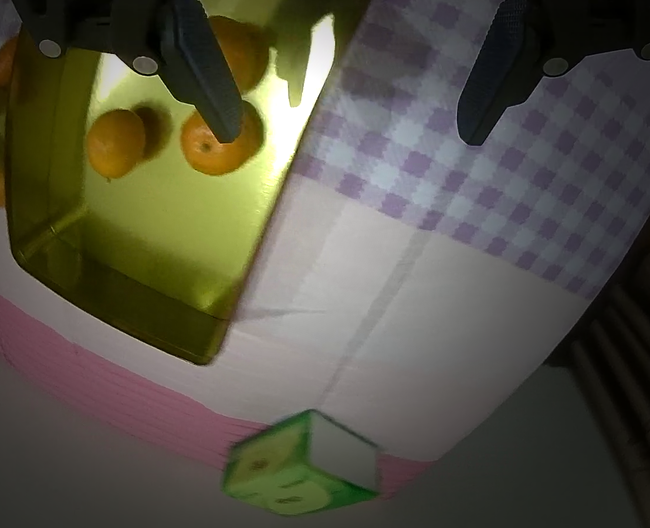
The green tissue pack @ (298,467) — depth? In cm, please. 26.3 centimeters.
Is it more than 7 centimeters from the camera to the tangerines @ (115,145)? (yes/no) Yes.
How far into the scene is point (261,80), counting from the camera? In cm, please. 16.8 centimeters.
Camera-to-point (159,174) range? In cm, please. 20.1 centimeters.
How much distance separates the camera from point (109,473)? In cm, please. 32.9 centimeters.
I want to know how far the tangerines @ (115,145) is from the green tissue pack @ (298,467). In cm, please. 26.5 centimeters.
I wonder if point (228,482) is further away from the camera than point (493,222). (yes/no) Yes.
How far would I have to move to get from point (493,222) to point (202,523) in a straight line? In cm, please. 44.0 centimeters.
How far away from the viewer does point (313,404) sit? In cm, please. 30.3 centimeters.
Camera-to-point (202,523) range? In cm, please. 33.1 centimeters.
